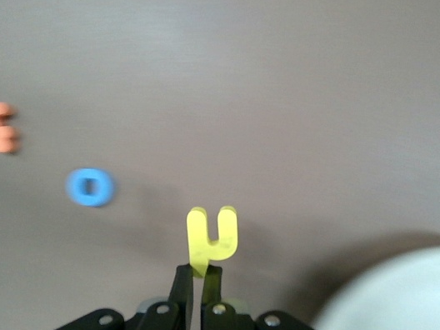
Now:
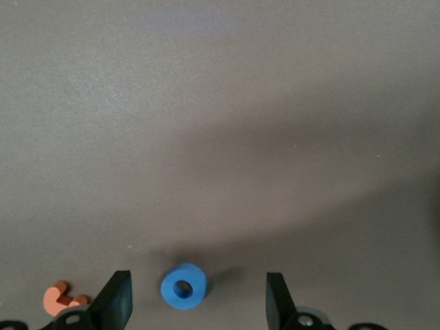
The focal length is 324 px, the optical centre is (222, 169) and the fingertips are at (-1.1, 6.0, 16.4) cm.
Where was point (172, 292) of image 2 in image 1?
[76, 182]
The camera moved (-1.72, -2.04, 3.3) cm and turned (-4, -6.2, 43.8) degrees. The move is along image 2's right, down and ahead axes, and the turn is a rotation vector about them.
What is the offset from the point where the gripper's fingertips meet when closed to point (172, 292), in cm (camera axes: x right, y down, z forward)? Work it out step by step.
In image 1: (76, 182)
Lens distortion: small
Without the rotation = (76, 182) rotated by (4, 6.2, -43.8) degrees = (153, 242)
Parallax in y = 242 − 292 = -50 px
Pixels from centre = 242 − 169 = 73 px
Depth = (focal length × move down − pixels from centre × move ahead) ÷ parallax = (324 × (-2.04) − 73 × 3.3) ÷ (-50) = (-660.96 − 240.9) ÷ (-50) = -901.86 ÷ (-50) = 18.0 cm
Right of the camera = (x − centre x) × depth ÷ focal length = (172 − 222) × 18.0 ÷ 324 = -2.8 cm
Down from the camera = (y − centre y) × depth ÷ focal length = (292 − 169) × 18.0 ÷ 324 = 6.8 cm
Offset = (right, down, depth) − fingertips = (-2.8, 6.8, 18.0) − (-1.1, 6.0, 16.4) = (-1.7, 0.8, 1.6) cm
Is that point where the fingertips would close? no
